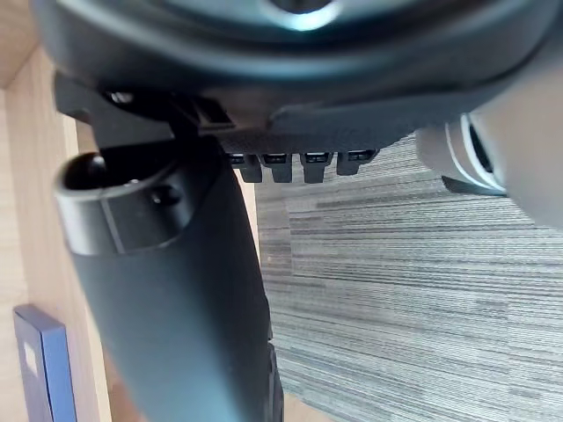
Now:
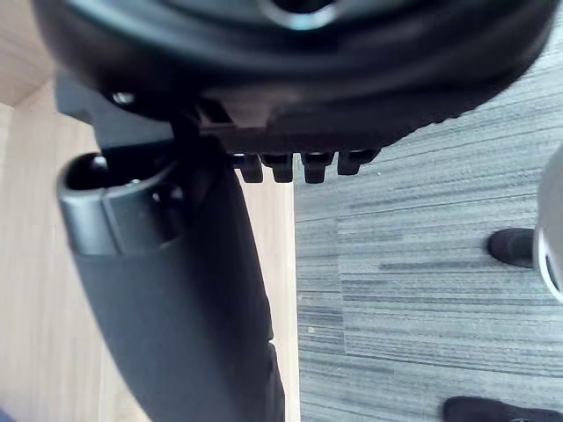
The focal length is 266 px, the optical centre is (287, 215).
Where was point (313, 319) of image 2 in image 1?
[269, 249]
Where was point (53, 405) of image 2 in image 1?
[63, 298]
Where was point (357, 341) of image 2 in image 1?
[300, 264]
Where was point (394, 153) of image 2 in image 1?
hidden
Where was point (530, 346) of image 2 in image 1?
[419, 263]
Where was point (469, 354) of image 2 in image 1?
[375, 270]
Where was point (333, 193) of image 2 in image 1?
hidden
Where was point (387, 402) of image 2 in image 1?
[320, 306]
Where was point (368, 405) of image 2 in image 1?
[307, 309]
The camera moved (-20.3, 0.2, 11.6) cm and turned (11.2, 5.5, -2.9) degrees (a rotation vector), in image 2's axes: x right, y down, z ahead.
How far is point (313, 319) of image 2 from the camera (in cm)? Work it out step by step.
In image 1: (269, 249)
Lens distortion: small
Without the rotation = (269, 249) rotated by (-11.2, -5.5, 2.9) degrees = (238, 303)
Shift in x = 238 - 313 = -75 px
Pixels from centre = 238 - 287 = -49 px
Depth = (focal length × move right - pixels from centre × move ahead) / shift = (266 × (-20.3) - (-49) × 11.6) / (-75) = (-5399.8 - (-568.4)) / (-75) = -4831.4 / (-75) = 64.4 cm
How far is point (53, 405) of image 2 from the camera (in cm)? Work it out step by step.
In image 1: (63, 298)
Lens distortion: too large to triangulate
Estimated depth ≈ 30.3 cm
